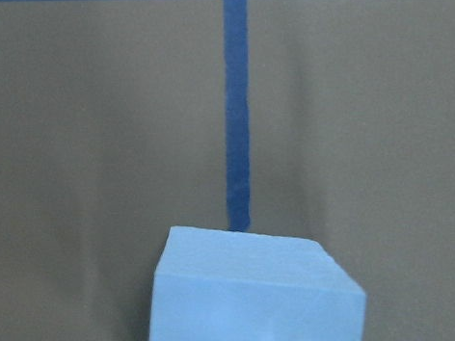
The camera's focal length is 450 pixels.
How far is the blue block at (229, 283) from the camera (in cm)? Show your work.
Physical size ≈ 5.9 cm
Opposite edges: (154, 283), (356, 283)
Apparent size = 356 - 154 = 202 px
Depth = focal length * physical size / apparent size = 450 * 5.9 / 202 = 13.1 cm
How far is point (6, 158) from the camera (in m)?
0.184
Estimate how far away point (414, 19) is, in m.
0.188
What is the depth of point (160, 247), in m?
0.184
